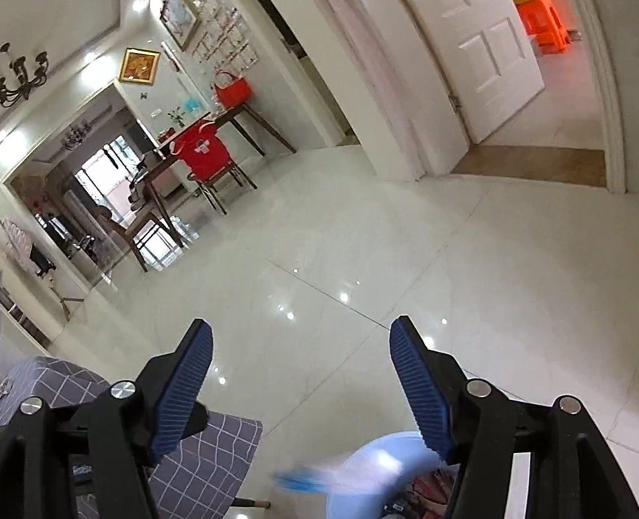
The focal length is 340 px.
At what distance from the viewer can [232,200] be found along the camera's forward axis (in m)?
3.067

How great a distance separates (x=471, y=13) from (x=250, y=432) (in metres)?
1.879

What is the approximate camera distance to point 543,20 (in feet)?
5.311

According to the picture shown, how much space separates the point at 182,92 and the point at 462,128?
3936mm

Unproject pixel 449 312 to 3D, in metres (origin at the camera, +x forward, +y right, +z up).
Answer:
(0.971, 0.401, -0.165)

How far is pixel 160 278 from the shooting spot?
2572 mm

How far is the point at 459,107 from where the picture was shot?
141.8cm

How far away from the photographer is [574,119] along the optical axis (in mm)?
1228

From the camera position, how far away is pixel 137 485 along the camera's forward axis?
4.7 cm

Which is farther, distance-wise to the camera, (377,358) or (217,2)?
(217,2)

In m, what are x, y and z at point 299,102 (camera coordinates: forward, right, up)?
(2.520, -0.154, 1.268)

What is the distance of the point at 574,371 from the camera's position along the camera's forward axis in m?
0.609

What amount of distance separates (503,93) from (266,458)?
196.3 centimetres

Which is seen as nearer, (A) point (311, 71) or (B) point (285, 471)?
(B) point (285, 471)

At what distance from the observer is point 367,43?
45.30 inches

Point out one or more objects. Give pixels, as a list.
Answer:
- blurred blue-and-white wrapper (327, 479)

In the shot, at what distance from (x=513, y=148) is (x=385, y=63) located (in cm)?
73.6

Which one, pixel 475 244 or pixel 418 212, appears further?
pixel 418 212
